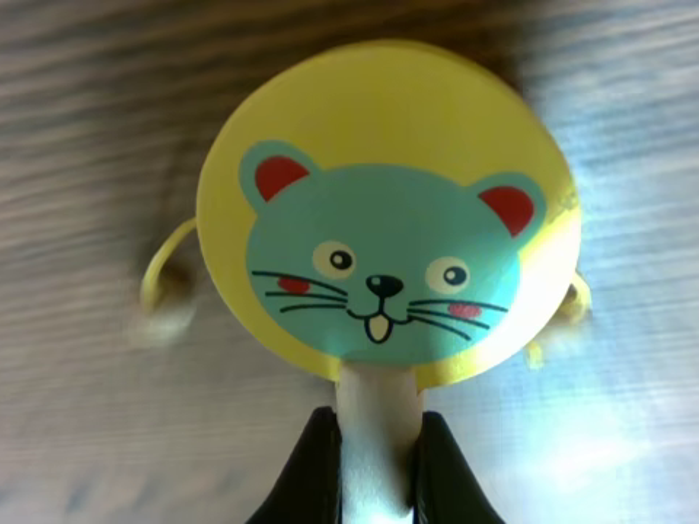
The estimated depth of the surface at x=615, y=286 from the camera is 0.09 m.
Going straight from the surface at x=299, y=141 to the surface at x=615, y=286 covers 0.07 m.
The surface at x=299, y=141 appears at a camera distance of 0.07 m.
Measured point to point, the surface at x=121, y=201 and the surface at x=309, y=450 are 0.06 m apart.
